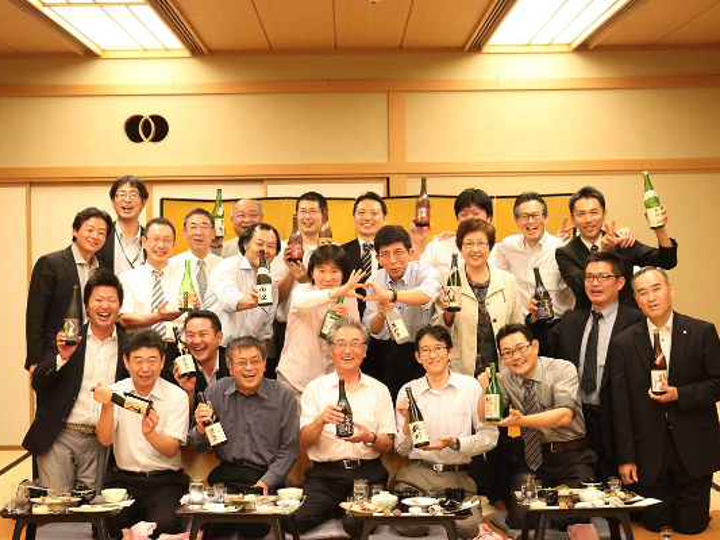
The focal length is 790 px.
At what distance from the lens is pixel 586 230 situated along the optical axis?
508 centimetres

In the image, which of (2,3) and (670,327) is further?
(2,3)

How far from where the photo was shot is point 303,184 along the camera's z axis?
755 centimetres

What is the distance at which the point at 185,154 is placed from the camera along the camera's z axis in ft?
24.6

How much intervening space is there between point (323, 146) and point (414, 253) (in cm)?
270

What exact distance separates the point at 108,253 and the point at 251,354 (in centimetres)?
147

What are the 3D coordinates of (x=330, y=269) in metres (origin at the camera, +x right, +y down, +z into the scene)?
(-0.18, 0.00, 4.68)

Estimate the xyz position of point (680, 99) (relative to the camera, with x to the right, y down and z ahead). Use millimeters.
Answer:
(3049, -1628, 7561)

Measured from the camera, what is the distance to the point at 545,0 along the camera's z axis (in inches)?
255

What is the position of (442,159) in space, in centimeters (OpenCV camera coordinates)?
(78, -105, 751)

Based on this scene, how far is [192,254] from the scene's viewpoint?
526 cm

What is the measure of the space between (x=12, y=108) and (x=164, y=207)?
1.98 metres

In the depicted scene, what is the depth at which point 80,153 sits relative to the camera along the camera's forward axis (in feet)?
24.5

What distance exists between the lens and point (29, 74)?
24.5ft

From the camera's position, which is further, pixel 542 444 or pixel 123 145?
pixel 123 145

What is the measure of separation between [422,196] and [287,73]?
80.9 inches

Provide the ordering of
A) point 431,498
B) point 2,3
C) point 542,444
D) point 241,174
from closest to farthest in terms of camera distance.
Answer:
1. point 431,498
2. point 542,444
3. point 2,3
4. point 241,174

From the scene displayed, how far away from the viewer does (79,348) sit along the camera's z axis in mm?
4477

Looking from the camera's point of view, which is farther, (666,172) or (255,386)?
(666,172)

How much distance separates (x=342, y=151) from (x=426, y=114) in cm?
87

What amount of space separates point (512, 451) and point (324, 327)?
4.43 ft

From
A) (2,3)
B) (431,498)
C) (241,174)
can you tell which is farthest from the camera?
(241,174)

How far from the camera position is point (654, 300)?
14.4ft
